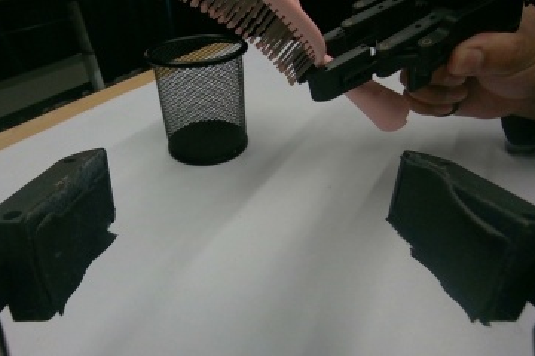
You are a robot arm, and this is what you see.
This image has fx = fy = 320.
Q: how far away is the white table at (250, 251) from the camera in this shot
Tell me briefly.
A: The white table is at a depth of 22.3 cm.
Q: Please tell me how long the cup is. Use a full sentence.
A: Judging from the image, the cup is about 12.5 cm long.
Q: teleop here, will the cup fit between the pads at 4 cm open?
A: nope
